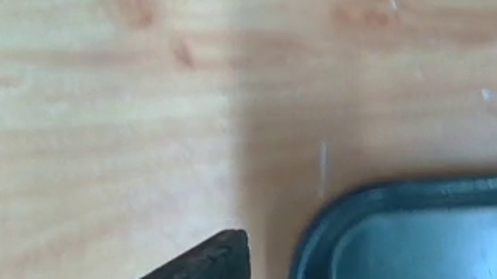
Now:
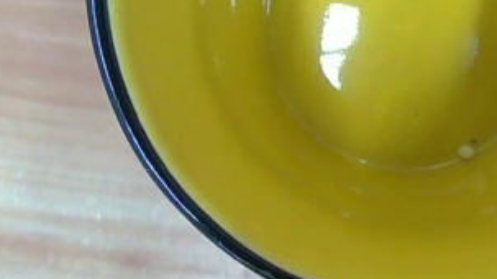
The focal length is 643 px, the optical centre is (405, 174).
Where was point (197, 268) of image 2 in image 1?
out of view
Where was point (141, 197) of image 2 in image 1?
out of view
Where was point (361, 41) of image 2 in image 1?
out of view
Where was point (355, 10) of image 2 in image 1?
out of view
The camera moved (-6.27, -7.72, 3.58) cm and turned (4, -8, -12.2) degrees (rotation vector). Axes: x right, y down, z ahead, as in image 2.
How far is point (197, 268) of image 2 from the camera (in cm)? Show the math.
In image 1: out of view, so can't triangulate
Depth ≈ 21.2 cm
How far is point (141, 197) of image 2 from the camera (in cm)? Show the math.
In image 1: out of view, so can't triangulate
Depth ≈ 21.1 cm
